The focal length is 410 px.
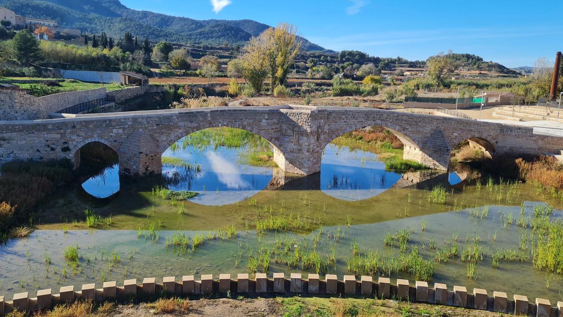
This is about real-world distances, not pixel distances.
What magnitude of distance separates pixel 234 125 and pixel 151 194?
17.8 feet

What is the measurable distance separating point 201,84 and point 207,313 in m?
44.2

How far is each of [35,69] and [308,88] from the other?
98.8 ft

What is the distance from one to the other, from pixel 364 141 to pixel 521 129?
1029 cm

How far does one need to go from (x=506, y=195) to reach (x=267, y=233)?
39.7ft

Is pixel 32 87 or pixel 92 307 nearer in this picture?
pixel 92 307

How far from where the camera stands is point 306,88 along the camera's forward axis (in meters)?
51.4

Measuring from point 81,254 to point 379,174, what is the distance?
15.3m

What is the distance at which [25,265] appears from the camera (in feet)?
35.7

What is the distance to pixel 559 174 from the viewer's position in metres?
19.5

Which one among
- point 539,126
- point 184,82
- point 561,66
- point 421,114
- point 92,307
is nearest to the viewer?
point 92,307

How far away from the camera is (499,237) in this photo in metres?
13.8

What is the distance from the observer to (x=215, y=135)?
3009cm

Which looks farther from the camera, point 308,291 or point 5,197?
point 5,197

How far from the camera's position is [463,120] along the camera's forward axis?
75.2ft

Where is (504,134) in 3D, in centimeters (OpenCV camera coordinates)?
(1267, -136, 2322)

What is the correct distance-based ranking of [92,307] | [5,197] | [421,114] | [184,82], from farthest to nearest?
[184,82], [421,114], [5,197], [92,307]

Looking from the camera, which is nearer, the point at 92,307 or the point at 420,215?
the point at 92,307

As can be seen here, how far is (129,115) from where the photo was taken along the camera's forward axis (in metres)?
18.8

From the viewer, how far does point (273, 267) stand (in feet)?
36.6

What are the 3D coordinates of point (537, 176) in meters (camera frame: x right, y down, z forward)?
(12.74, 0.91, 20.31)

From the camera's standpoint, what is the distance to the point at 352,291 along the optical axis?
968 centimetres

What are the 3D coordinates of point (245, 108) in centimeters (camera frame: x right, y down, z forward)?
(-186, -257, 2091)
